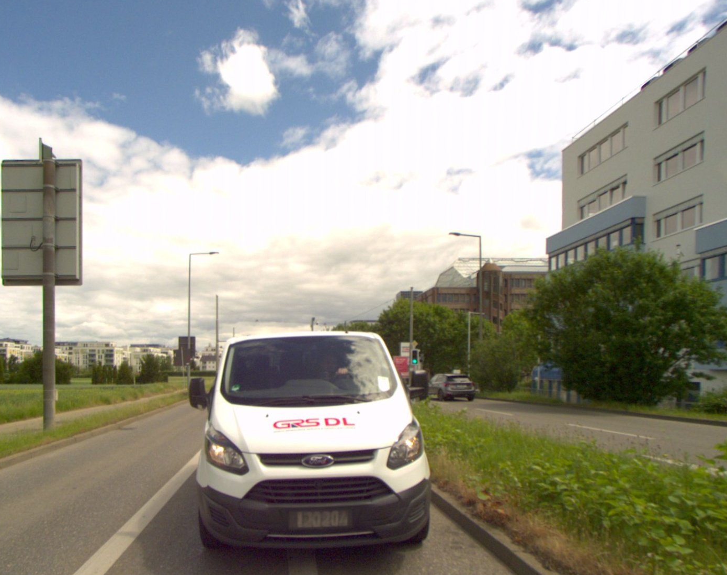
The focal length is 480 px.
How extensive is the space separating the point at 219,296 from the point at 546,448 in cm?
5367

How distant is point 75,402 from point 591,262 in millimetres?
27987

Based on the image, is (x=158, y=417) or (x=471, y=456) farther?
(x=158, y=417)

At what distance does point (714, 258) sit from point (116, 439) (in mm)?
33030

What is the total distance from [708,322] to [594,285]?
3922 millimetres

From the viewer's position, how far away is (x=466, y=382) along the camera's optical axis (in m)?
23.8

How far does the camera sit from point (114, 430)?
1198 centimetres

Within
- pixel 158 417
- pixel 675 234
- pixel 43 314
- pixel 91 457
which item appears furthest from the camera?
pixel 675 234

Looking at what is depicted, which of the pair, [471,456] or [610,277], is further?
[610,277]

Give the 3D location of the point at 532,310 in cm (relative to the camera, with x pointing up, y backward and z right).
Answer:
(-118, -2254, 703)

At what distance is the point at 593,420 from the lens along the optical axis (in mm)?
16007

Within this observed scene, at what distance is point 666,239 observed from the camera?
35.4 metres

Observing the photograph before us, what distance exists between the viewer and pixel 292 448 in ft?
10.9

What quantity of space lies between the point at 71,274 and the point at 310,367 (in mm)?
10709

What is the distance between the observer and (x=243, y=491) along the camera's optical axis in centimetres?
303

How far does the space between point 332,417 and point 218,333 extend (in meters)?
55.3

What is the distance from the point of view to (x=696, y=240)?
33.2 metres

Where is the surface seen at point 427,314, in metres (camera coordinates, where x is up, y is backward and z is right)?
(-4.53, -77.37, 9.10)

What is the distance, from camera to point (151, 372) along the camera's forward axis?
64221mm

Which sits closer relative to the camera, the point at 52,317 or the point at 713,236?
the point at 52,317

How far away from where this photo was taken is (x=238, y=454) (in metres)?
3.26

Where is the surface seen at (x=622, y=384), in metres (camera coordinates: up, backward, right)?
(-3.84, -19.69, 9.52)

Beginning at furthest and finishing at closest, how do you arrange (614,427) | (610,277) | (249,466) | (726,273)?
(726,273)
(610,277)
(614,427)
(249,466)
